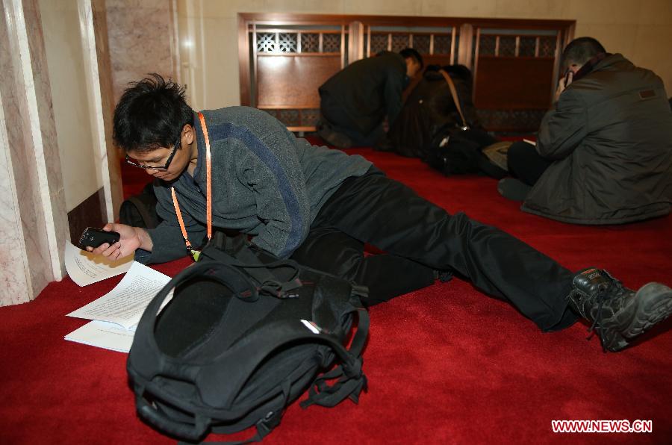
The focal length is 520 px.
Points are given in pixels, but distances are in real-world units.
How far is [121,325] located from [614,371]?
54.0 inches

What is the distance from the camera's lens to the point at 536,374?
4.46 ft

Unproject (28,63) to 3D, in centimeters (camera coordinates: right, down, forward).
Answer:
(-102, -53, 172)

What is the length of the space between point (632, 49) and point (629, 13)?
0.41 m

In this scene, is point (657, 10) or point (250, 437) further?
point (657, 10)

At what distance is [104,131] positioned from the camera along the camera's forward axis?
95.0 inches

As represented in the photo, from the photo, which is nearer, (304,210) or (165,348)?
(165,348)

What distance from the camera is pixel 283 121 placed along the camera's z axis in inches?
235

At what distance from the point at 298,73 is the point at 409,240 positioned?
4610mm

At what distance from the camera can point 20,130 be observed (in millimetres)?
1723

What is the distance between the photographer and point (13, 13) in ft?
5.46

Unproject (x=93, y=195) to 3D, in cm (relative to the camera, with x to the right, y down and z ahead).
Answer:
(-110, -12, 234)

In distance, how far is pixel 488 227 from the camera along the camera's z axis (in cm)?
165

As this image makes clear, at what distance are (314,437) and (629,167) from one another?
2.24m

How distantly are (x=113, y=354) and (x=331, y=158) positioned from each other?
3.00ft

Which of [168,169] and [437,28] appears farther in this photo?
[437,28]

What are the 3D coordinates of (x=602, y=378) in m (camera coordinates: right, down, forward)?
(0.69, 0.41, 1.34)

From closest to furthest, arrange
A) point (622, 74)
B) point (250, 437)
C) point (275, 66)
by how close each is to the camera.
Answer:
point (250, 437) < point (622, 74) < point (275, 66)

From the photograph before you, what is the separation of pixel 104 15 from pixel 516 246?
234 cm

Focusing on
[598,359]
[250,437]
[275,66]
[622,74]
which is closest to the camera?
[250,437]

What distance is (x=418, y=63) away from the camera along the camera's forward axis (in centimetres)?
512

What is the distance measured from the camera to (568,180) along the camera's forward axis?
8.97 feet

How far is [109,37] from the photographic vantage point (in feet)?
12.5
